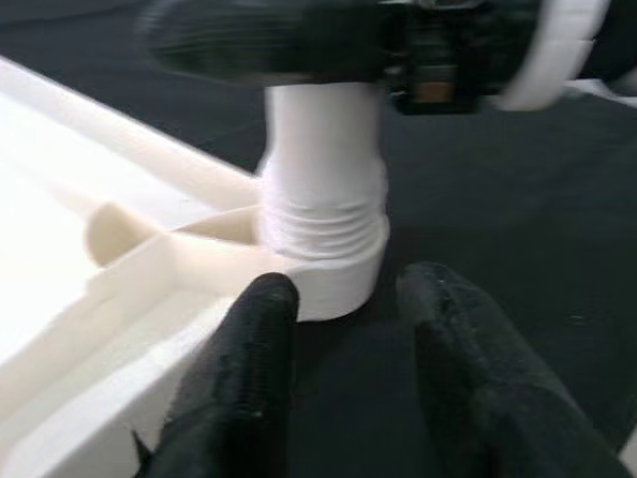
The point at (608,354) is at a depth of 0.218 m.
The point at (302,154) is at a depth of 0.160 m.
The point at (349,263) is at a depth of 0.189 m.
